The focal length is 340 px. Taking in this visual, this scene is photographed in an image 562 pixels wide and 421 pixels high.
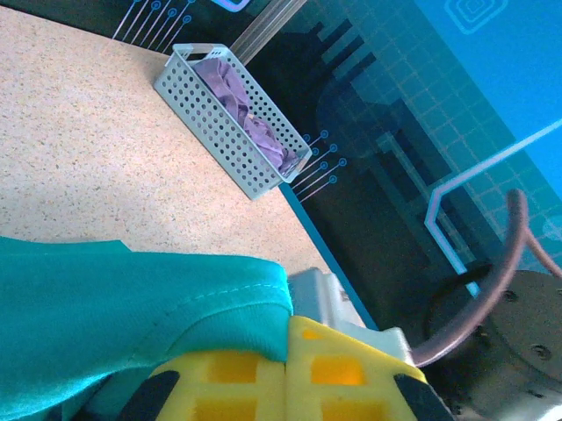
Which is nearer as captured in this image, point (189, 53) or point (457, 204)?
point (189, 53)

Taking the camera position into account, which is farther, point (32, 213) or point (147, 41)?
point (147, 41)

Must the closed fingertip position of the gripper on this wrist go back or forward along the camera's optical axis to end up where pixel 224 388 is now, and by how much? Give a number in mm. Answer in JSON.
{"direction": "back", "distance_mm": 34}

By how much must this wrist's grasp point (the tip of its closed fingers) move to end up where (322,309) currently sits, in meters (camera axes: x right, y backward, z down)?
(0.018, -0.064, 0.011)

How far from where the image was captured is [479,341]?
0.156 meters

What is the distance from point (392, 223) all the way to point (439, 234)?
0.090m

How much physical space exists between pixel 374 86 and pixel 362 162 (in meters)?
0.152

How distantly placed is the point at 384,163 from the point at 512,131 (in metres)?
0.222

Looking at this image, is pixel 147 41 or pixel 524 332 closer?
pixel 524 332

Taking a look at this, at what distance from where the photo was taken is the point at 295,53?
739 millimetres

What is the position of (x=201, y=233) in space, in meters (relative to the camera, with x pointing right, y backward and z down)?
(-0.113, -0.488, 0.034)

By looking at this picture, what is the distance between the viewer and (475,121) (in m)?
0.603

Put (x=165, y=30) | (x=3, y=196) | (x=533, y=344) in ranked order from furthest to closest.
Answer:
(x=165, y=30), (x=3, y=196), (x=533, y=344)

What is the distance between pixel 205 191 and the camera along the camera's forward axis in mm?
548

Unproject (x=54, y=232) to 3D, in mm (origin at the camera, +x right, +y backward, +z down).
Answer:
(-225, -336, 23)

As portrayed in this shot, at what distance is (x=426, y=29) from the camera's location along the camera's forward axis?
2.017ft

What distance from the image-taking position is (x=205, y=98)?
1.843ft

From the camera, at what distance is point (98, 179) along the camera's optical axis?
1.342 feet

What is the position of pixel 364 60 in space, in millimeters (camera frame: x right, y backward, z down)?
(166, -674, -298)

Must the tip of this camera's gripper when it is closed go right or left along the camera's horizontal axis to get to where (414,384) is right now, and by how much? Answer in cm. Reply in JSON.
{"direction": "right", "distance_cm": 2.2}

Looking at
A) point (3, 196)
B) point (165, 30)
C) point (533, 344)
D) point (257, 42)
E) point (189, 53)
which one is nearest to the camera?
point (533, 344)

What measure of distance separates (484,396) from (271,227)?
1.592 feet

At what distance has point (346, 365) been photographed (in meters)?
0.071

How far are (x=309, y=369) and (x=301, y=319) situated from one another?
0.021 m

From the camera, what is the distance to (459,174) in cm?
62.9

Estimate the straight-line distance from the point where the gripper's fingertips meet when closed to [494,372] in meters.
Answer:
0.118

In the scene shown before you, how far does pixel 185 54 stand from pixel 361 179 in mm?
410
